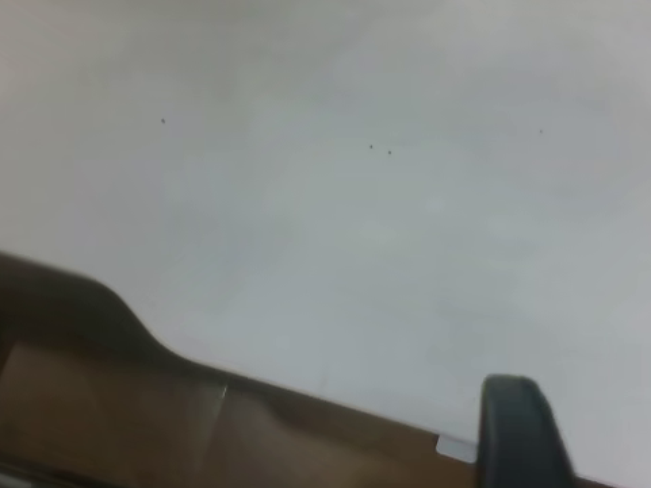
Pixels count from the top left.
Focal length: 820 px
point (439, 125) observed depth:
42.6cm.
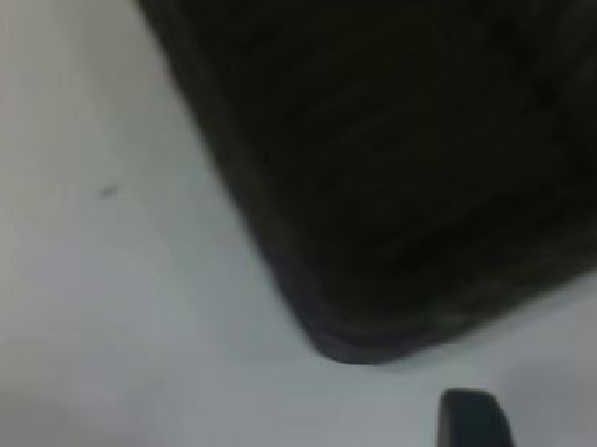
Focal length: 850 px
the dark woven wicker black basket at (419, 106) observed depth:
44.0cm.
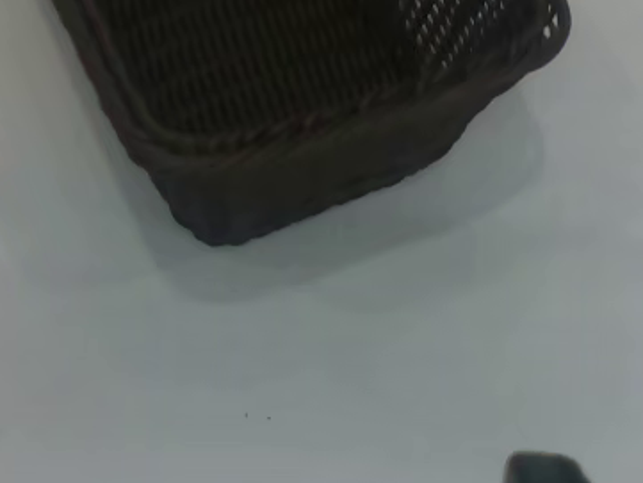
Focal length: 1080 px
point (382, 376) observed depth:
47.4cm.
